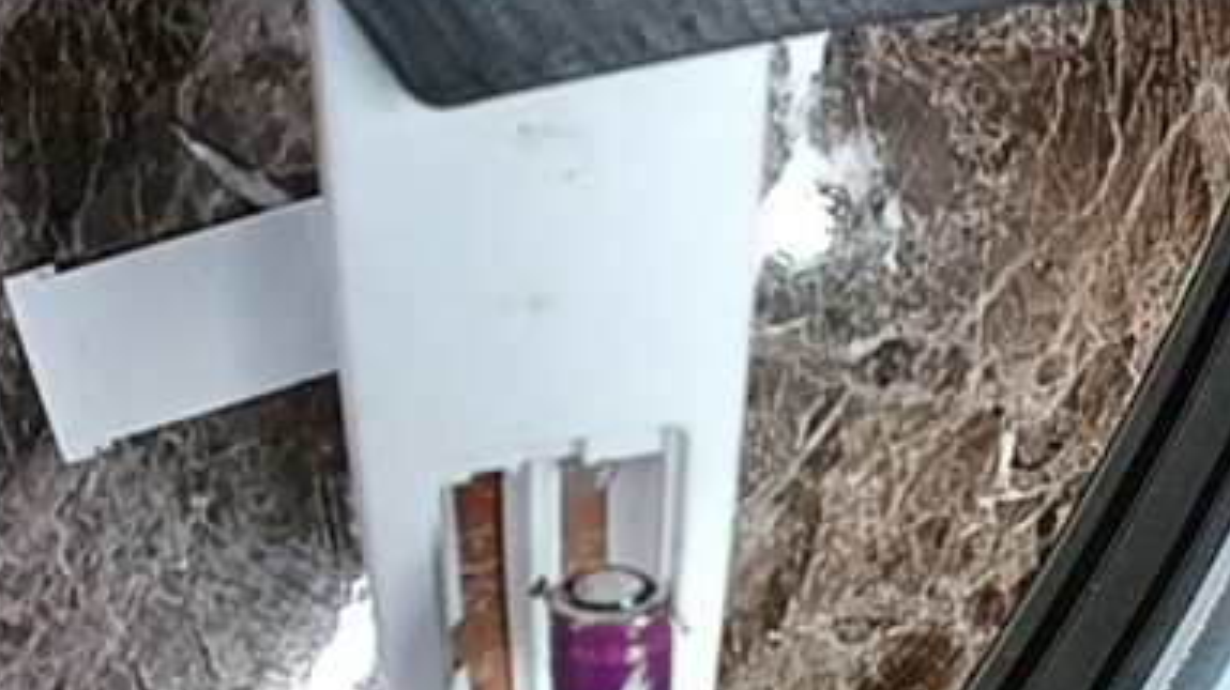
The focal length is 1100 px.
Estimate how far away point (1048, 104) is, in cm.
19.5
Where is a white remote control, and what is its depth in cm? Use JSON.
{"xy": [525, 216], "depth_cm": 8.4}
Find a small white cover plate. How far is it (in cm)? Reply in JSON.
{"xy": [171, 345], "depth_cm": 14.1}
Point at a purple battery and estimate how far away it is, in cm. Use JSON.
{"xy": [618, 681], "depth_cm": 7.9}
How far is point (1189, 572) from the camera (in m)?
0.227
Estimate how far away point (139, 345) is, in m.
0.139
